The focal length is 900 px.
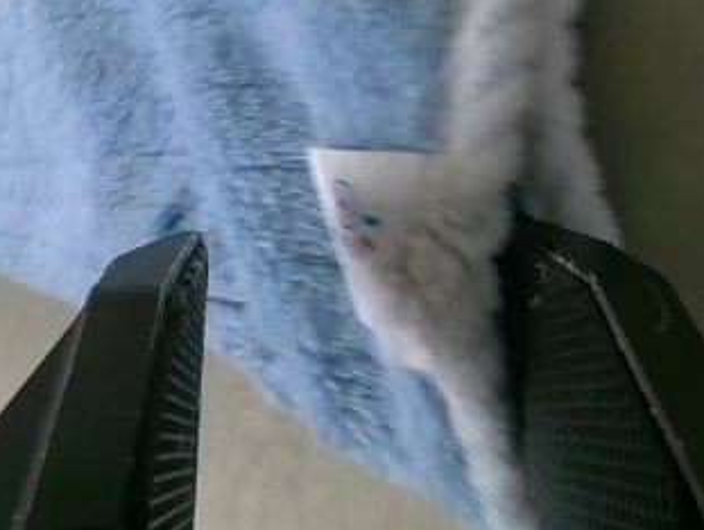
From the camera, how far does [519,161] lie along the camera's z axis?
3.40 inches

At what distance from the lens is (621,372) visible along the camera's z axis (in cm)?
7.1

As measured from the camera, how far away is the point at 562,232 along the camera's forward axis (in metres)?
0.083

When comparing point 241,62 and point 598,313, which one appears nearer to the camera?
point 598,313

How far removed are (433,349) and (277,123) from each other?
36 millimetres

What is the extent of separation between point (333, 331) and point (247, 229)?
0.018 metres

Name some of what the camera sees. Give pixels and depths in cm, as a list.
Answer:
- small white label [385,232]: 8.9 cm

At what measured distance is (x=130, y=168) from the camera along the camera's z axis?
153mm

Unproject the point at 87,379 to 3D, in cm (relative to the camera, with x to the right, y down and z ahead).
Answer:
(-2.0, 0.9, 6.9)

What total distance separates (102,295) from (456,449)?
1.55 inches

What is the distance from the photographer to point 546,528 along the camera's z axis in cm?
8.6

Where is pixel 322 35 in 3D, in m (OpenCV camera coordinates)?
(-0.003, -0.027, 0.103)

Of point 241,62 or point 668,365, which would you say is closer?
point 668,365

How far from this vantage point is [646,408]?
0.068 meters

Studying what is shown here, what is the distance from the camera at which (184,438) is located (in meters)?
0.075

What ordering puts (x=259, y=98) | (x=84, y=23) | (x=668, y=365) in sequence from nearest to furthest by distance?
(x=668, y=365), (x=259, y=98), (x=84, y=23)

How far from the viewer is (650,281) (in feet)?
0.254

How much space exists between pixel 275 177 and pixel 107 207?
67 mm
